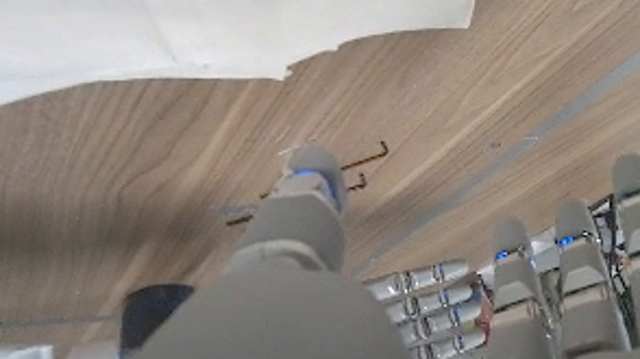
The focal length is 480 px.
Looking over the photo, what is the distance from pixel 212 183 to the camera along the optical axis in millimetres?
404

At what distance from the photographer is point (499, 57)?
31.8 cm

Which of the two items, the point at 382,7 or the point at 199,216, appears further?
the point at 199,216

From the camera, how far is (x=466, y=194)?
501 mm

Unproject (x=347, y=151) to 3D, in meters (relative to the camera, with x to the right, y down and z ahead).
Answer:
(0.024, -0.020, 0.393)

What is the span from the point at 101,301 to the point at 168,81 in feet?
1.12

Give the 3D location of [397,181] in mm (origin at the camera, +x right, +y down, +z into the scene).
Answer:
(73, 2, 451)

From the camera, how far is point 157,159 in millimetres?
370

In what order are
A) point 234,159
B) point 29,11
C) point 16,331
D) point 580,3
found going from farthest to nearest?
point 16,331, point 234,159, point 580,3, point 29,11

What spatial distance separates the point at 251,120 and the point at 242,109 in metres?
0.01

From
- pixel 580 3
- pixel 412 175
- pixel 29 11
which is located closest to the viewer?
pixel 29 11

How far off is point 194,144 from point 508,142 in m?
0.26

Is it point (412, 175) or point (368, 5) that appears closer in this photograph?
point (368, 5)

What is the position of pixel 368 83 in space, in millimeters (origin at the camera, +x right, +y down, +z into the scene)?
(34, -57, 327)

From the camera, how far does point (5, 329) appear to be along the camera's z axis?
59.1cm

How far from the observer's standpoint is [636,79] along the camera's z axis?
36.1cm

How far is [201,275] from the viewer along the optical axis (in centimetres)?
55.9

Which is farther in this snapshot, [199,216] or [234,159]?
[199,216]

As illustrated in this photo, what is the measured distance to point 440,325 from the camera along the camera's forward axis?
0.40m

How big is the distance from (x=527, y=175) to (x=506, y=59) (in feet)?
0.68

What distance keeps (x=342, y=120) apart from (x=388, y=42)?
0.07 meters

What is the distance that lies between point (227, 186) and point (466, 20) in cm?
22.3

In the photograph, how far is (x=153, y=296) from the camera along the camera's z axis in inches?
21.86
